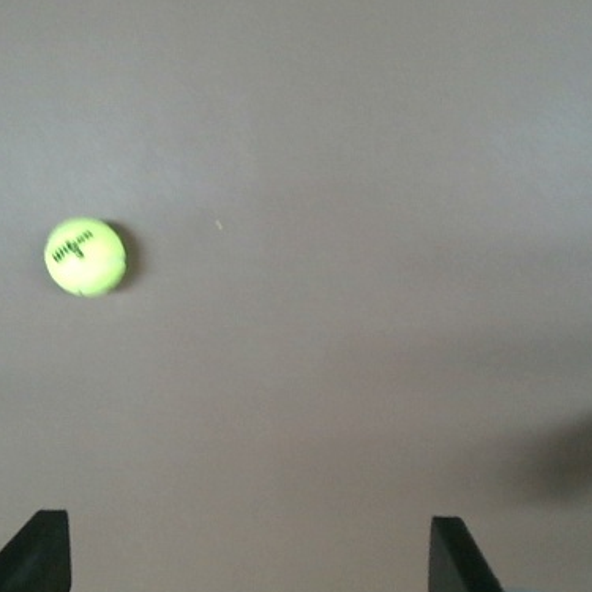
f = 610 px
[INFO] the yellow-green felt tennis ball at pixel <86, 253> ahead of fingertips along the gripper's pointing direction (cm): 37.7
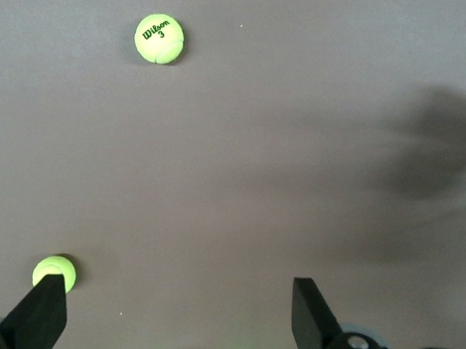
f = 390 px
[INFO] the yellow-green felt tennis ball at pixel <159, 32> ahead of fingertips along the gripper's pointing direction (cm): 37.8
